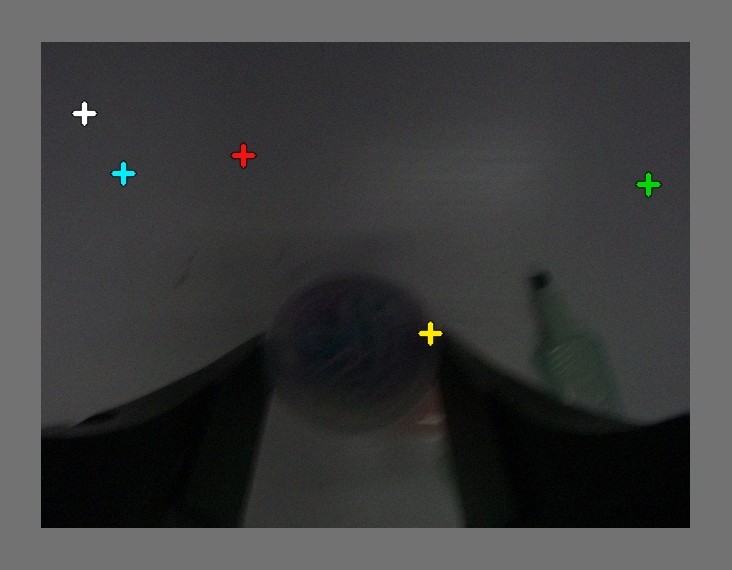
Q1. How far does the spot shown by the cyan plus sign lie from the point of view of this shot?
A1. 6.9 in

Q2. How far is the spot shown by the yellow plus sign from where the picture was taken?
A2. 5.5 in

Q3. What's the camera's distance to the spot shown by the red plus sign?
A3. 6.8 in

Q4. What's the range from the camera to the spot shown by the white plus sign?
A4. 6.7 in

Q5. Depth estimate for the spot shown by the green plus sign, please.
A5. 6.9 in

